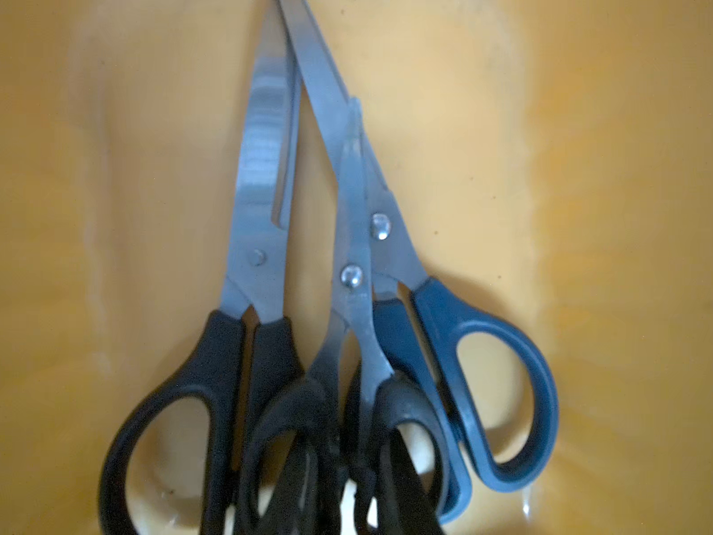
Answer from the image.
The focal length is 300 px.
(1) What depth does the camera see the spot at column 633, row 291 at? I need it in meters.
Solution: 0.081m, roughly.
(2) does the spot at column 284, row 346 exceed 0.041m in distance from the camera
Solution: yes
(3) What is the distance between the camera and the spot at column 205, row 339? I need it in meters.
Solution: Close to 0.083m.
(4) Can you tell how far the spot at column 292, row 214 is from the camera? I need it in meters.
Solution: Roughly 0.091m from the viewpoint.
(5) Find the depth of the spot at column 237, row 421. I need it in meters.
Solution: The depth is 0.086m.
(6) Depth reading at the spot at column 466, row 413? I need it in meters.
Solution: 0.093m or so.
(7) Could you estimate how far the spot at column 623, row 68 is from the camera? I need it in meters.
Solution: 0.080m, roughly.
